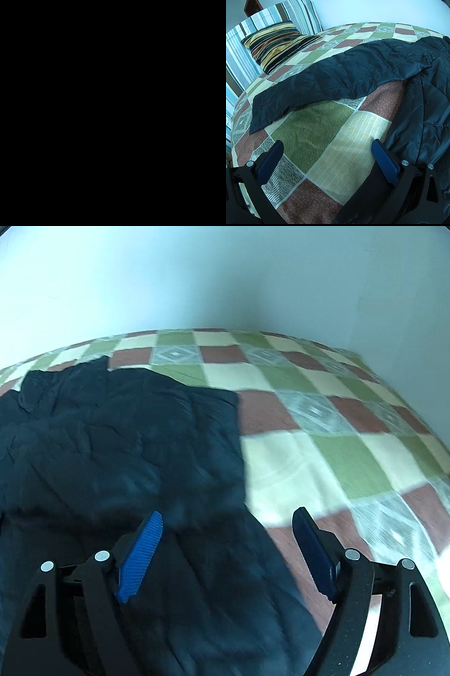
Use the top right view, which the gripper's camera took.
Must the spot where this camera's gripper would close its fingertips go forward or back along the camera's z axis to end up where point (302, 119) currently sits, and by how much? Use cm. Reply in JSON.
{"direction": "forward", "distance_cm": 2.8}

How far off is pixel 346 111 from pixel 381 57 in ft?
0.423

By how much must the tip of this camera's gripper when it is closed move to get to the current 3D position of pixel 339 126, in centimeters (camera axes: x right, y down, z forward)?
(1.4, -1.6, 0.6)

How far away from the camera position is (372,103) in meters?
0.145

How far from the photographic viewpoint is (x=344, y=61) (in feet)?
0.663

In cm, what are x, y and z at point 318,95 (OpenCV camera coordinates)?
(-3.0, -2.5, 16.2)

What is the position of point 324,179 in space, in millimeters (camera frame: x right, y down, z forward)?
(-13, 73, 97)

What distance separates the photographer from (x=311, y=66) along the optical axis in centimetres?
23.2

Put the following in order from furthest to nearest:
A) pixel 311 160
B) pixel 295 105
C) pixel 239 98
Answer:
pixel 239 98, pixel 295 105, pixel 311 160

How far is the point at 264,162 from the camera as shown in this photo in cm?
6.2

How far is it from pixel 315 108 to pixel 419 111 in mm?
145

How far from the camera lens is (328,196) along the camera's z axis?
85mm

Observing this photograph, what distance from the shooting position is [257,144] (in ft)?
0.477

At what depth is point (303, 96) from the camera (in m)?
0.165

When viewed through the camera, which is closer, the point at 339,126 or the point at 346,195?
the point at 346,195

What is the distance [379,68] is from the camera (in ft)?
0.536

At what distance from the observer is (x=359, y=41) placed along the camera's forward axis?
0.317 meters

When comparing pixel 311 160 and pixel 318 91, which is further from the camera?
pixel 318 91

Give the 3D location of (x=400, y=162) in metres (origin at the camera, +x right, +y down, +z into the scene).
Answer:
(0.051, 0.039, 0.067)

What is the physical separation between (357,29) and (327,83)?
0.482 metres

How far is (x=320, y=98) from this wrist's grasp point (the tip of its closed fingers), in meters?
0.065

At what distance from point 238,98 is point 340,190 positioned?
0.763 metres

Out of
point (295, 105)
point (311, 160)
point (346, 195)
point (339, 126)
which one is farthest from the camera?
point (295, 105)

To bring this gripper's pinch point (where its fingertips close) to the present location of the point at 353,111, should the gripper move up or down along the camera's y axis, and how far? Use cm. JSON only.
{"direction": "up", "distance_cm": 3.6}

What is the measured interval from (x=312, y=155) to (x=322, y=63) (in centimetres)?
19.3

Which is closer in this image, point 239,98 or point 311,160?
point 311,160

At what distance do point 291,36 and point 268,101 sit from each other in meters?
0.552
